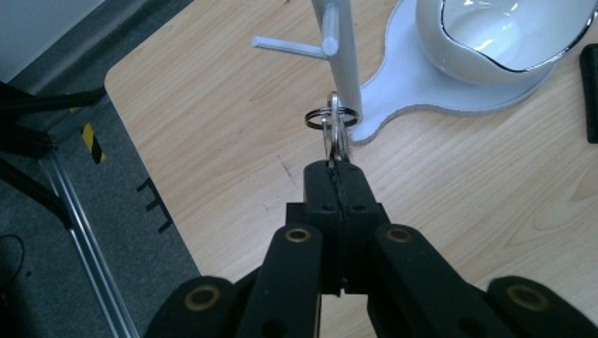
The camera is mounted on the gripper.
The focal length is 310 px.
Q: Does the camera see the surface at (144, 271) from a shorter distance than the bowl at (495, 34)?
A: no
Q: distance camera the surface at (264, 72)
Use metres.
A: Roughly 0.377 metres.
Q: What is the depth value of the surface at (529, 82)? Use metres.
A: About 0.291 metres from the camera.
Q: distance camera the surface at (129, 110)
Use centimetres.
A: Its depth is about 41.7 centimetres.
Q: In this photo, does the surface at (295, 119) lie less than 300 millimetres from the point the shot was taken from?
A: no
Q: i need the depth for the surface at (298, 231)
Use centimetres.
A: Maybe 7.5 centimetres.
